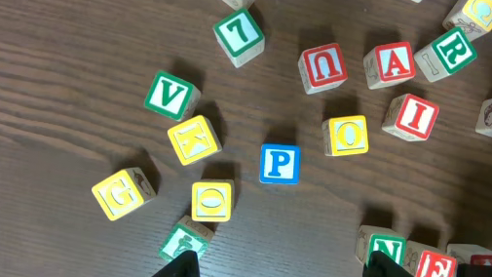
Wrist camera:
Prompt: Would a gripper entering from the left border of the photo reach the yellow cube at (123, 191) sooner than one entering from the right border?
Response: yes

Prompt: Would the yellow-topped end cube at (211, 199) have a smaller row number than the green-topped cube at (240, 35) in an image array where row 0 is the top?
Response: no

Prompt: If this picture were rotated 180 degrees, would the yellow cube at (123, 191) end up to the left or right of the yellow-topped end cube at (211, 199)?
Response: right

